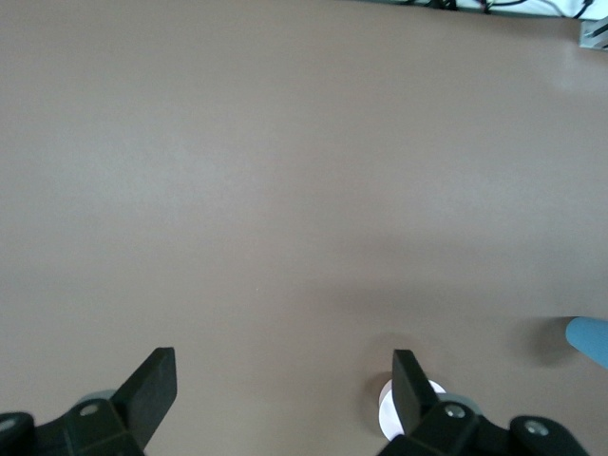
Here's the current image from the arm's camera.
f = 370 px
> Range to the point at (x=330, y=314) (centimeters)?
Looks like 61.2 cm.
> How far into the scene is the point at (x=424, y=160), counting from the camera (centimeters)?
Approximately 60.3 cm.
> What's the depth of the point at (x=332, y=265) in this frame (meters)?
Looks like 0.607 m.
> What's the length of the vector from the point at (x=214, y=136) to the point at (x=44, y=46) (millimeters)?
About 290 mm apart.
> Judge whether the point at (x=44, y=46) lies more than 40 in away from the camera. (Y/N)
N.
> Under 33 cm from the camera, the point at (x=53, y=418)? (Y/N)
N.
